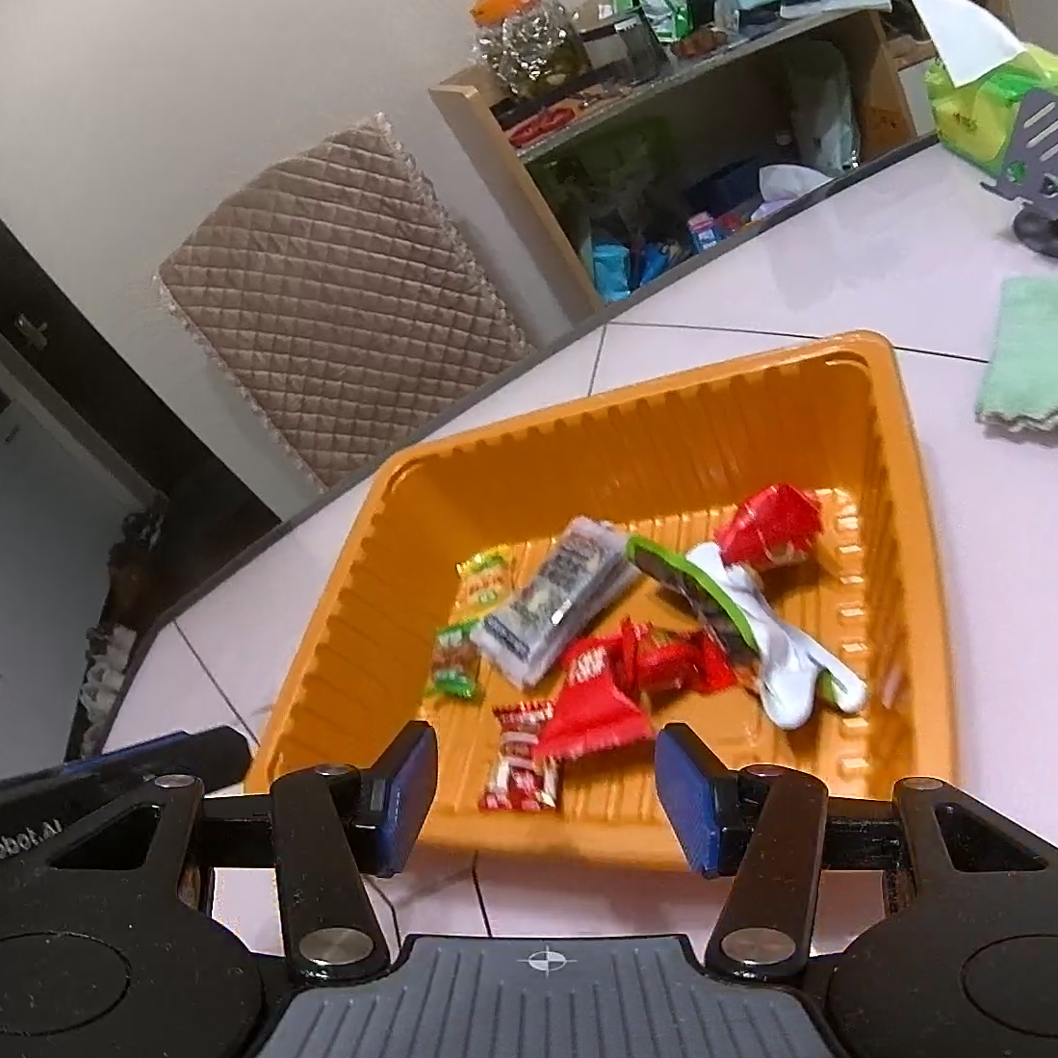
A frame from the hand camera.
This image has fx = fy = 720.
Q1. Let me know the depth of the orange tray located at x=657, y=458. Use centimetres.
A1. Around 33.9 cm.

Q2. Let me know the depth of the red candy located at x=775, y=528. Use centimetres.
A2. Around 27.4 cm.

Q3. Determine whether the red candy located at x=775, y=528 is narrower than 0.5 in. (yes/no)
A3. No.

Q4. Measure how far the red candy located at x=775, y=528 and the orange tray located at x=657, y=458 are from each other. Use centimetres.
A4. Around 8.3 cm.

